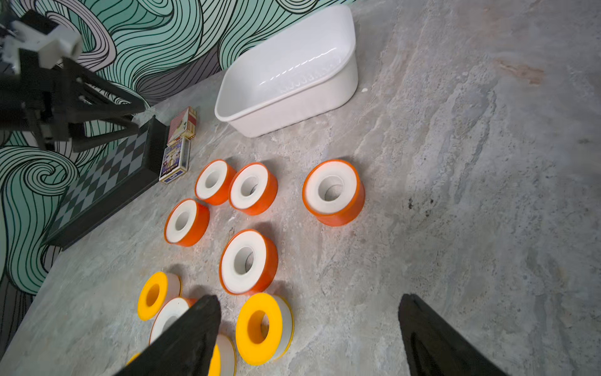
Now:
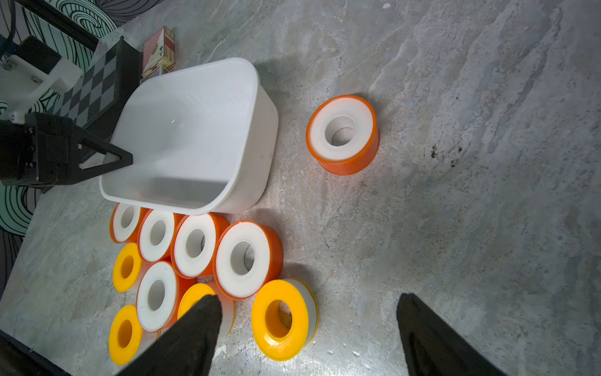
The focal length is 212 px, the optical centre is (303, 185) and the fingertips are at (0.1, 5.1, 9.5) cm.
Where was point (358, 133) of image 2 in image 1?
[346, 190]
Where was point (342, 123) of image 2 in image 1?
[332, 182]
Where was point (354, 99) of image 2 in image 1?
[340, 162]
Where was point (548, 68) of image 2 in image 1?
[492, 134]
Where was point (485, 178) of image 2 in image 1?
[455, 225]
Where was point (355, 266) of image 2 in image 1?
[349, 312]
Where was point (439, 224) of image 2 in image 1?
[421, 269]
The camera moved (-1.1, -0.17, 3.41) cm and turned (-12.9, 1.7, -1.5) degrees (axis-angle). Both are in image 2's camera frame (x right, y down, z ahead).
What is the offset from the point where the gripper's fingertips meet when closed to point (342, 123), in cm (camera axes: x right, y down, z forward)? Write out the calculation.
In image 1: (332, 182)
Lens distortion: small
Without the rotation = (332, 182) rotated by (12.9, -1.7, 1.5) degrees = (327, 134)
Shift in x = 327 - 342 = -15 px
Pixels from centre = 327 - 303 = 24 px
Depth = (focal length · move right - pixels from centre · move ahead) / shift = (212 · (-1.1) - 24 · 3.41) / (-15) = (-233.2 - 81.84) / (-15) = -315.04 / (-15) = 21.0 cm
Right of the camera ≈ 3.8 cm
Down from the camera ≈ -5.7 cm
Offset = (right, down, depth) - fingertips = (3.8, -5.7, 21.0) - (0.1, 5.1, 9.5) = (3.7, -10.8, 11.5) cm
Would the fingertips close on that exact spot? no
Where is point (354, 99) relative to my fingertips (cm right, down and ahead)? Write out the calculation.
In image 1: (340, 162)
Lens distortion: small
Without the rotation = (340, 162) rotated by (12.9, -1.7, 1.5) degrees = (337, 113)
Shift in x = 337 - 354 = -17 px
Pixels from centre = 337 - 303 = 34 px
Depth = (focal length · move right - pixels from centre · move ahead) / shift = (212 · (-1.1) - 34 · 3.41) / (-17) = (-233.2 - 115.94) / (-17) = -349.14 / (-17) = 20.5 cm
Right of the camera ≈ 4.9 cm
Down from the camera ≈ -7.8 cm
Offset = (right, down, depth) - fingertips = (4.9, -7.8, 20.5) - (0.1, 5.1, 9.5) = (4.8, -12.9, 11.0) cm
Would the fingertips close on that exact spot? no
